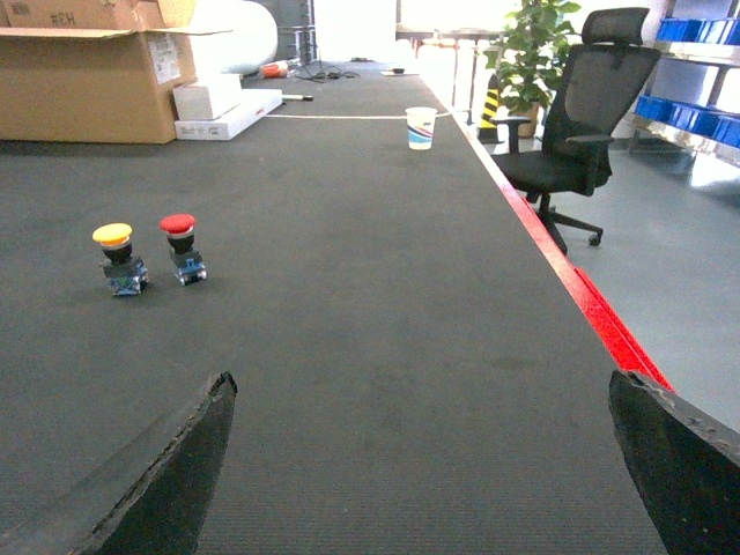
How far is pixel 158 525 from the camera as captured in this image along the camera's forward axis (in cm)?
7.2

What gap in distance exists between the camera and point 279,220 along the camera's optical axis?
0.749m

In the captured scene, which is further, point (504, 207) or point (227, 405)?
point (504, 207)

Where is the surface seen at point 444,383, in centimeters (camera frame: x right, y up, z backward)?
(6.1, -8.6, -42.2)

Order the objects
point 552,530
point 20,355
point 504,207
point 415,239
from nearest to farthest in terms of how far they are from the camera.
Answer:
point 552,530 < point 20,355 < point 415,239 < point 504,207

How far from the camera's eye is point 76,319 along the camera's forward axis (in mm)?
500

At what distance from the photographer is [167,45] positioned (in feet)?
3.709

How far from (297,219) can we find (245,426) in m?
0.441

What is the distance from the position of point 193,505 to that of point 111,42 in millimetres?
1242

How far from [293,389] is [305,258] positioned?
257 millimetres

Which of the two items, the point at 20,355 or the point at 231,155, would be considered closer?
the point at 20,355

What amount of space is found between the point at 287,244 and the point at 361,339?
0.824 feet

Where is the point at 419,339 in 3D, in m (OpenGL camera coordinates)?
(0.043, -0.053, -0.478)

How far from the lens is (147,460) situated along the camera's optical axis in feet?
0.235

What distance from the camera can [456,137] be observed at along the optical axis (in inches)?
48.40

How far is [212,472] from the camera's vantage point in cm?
9.1

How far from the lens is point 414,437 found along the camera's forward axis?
36.8 centimetres

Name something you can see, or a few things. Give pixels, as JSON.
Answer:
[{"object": "office chair", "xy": [574, 120]}]
